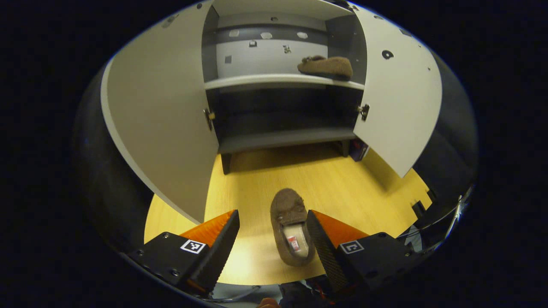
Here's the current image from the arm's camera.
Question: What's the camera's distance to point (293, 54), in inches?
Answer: ~17.0 in

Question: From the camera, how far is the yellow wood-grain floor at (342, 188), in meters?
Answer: ~0.368 m

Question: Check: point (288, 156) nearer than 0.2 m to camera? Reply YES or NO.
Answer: NO

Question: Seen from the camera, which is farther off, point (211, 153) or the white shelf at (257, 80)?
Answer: point (211, 153)

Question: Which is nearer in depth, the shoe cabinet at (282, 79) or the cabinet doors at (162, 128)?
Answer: the cabinet doors

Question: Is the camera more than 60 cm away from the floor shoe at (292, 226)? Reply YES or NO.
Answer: NO

